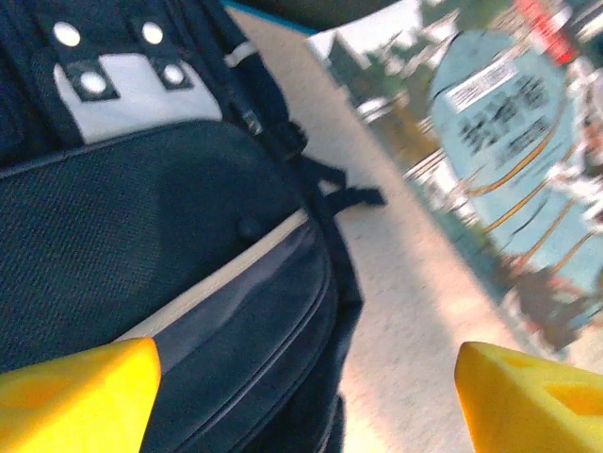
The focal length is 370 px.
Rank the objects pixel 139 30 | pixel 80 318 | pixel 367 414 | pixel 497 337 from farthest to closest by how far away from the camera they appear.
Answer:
pixel 497 337 > pixel 367 414 > pixel 139 30 > pixel 80 318

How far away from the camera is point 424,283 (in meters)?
0.425

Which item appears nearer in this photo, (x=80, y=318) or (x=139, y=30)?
(x=80, y=318)

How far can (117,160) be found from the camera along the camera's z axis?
0.679ft

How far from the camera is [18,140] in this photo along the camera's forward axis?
0.617ft

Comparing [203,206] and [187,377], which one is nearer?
[187,377]

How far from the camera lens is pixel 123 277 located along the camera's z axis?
7.38 inches

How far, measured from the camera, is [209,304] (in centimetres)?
20.7

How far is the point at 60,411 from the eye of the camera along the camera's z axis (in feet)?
0.198

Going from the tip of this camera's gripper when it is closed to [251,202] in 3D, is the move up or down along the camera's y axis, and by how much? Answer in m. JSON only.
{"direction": "up", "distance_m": 0.050}

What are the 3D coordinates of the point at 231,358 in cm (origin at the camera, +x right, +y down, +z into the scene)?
(-3.9, 7.4, 20.6)

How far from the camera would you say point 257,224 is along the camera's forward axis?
0.806 ft

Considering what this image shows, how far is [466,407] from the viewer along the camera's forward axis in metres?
0.089

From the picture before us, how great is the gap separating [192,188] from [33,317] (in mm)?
105

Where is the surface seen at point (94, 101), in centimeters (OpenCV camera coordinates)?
(-12.4, -7.4, 21.8)

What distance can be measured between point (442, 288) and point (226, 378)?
31.8 cm

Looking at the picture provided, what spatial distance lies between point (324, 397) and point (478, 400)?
0.165 m

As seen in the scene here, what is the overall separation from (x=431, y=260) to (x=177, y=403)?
13.68 inches

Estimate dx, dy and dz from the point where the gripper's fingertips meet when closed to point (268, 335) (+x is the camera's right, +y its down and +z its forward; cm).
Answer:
(-2.1, 3.3, 13.1)

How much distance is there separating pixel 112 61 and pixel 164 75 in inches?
1.37

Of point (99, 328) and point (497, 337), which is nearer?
point (99, 328)

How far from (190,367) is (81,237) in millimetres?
87

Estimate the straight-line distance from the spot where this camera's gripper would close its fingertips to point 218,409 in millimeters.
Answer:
126

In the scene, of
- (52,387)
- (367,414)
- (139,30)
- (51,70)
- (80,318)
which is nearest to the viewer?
(52,387)

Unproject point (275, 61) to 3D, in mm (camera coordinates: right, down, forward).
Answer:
(-30, -193, 429)

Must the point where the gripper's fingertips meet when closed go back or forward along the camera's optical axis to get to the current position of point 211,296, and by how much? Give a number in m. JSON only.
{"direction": "forward", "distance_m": 0.116}

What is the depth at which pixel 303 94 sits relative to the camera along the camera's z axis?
0.434m
